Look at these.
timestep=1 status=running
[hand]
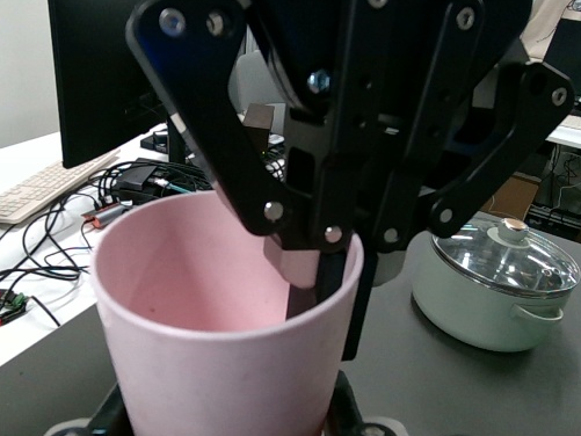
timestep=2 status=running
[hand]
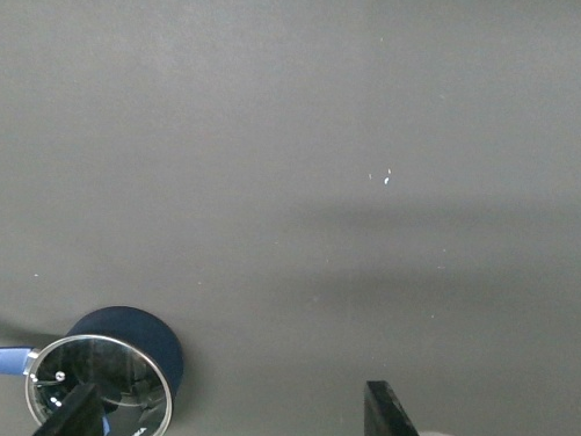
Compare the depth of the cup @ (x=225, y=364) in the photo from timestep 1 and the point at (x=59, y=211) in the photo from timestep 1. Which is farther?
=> The point at (x=59, y=211) in the photo from timestep 1 is more distant.
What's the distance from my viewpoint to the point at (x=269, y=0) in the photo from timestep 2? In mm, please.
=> 469 millimetres.
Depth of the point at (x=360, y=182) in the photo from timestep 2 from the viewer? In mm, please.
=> The depth is 518 millimetres.
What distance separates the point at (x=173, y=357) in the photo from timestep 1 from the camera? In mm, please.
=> Depth: 83 millimetres.
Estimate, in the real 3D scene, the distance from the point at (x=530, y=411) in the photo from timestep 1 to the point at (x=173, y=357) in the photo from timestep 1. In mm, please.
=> It's about 743 millimetres.
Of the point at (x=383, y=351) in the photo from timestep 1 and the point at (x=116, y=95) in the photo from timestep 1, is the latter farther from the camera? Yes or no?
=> yes
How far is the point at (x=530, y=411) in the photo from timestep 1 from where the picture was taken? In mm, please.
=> Approximately 668 millimetres.
